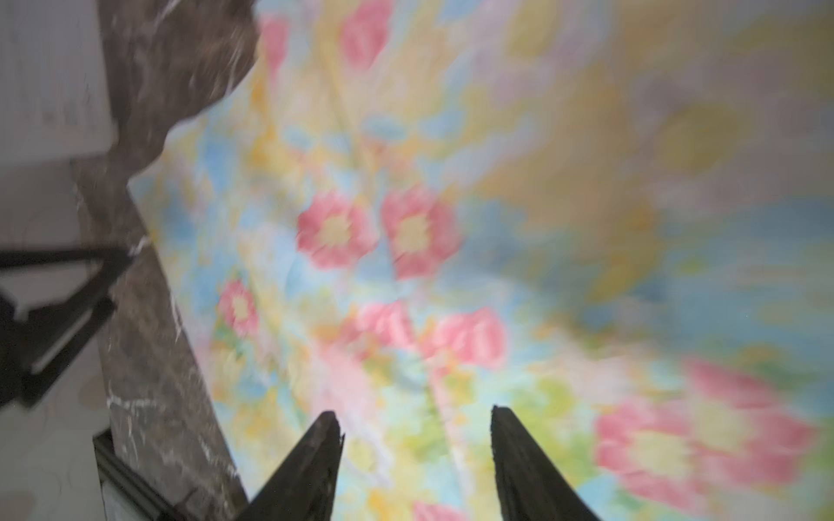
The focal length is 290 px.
- How much should the claw move across and up or down to aim at the cloth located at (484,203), in millimeters? A rough figure will do.
- Right by 33 mm, up by 48 mm.
- What is the remaining forward travel for the fingers to reach the cloth, in millimeters? A rough figure will do.
- 74 mm.
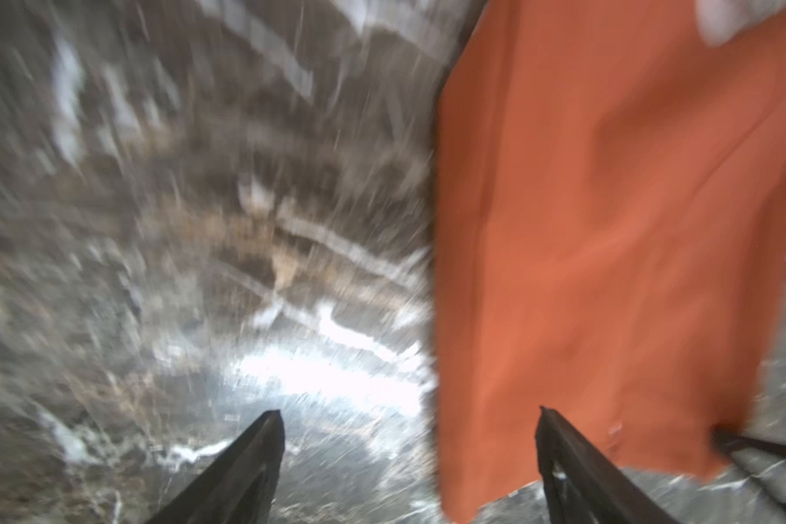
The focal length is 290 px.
- What is the remaining forward travel for the fingers to reach the orange fabric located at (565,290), in millimeters? A rough figure will do.
- 96 mm.
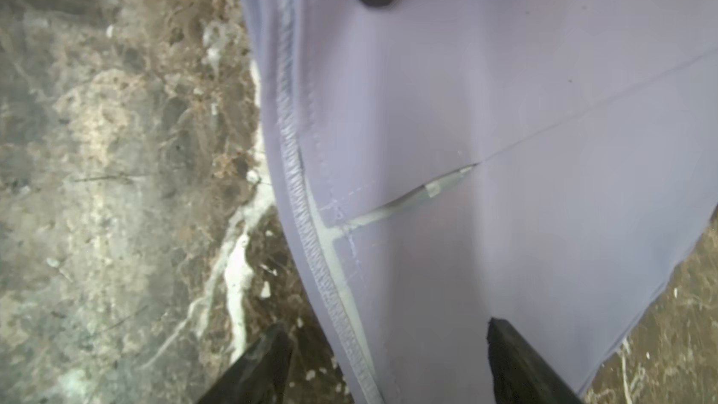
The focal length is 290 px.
- What is the remaining forward travel for the fingers to reach the lavender cloth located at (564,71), in millimeters? A rough figure will do.
- 115 mm.
